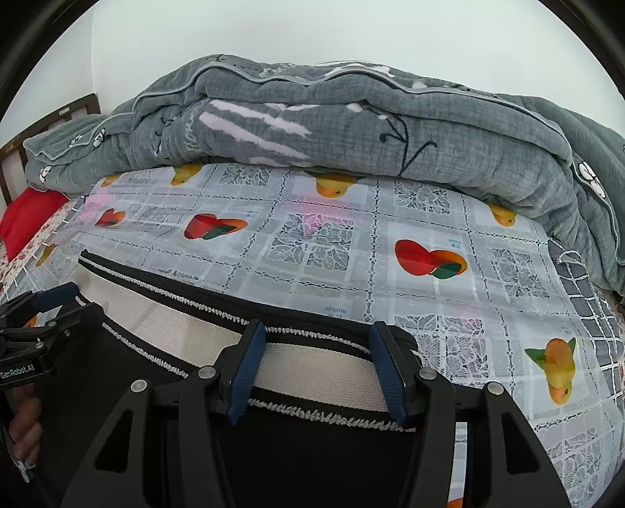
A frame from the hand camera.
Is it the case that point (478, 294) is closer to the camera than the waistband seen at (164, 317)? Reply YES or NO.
NO
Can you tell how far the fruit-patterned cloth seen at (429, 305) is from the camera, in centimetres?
18.7 centimetres
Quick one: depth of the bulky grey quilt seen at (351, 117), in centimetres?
24.6 centimetres
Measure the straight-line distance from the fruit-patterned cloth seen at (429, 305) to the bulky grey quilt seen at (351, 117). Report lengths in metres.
0.225 metres
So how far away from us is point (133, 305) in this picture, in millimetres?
128 millimetres
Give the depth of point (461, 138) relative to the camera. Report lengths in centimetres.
21.9 centimetres
